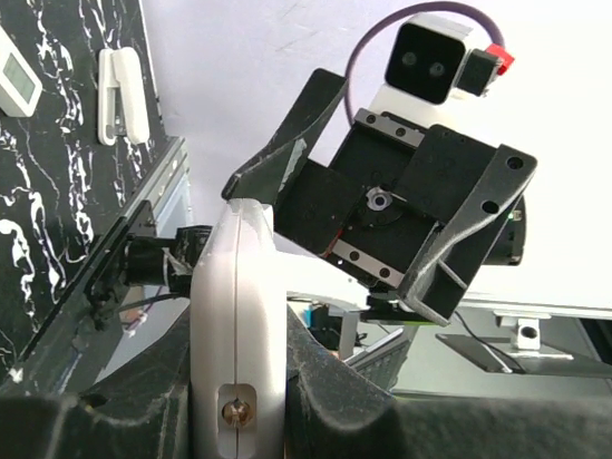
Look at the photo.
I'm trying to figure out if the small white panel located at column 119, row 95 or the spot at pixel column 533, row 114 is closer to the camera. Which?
small white panel located at column 119, row 95
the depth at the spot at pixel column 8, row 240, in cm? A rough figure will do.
37
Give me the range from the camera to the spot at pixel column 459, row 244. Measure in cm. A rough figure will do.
27
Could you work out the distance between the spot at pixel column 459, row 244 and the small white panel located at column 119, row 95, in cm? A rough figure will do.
42
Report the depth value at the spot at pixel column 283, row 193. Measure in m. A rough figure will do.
0.28
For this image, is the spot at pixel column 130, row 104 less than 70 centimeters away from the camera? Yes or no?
yes
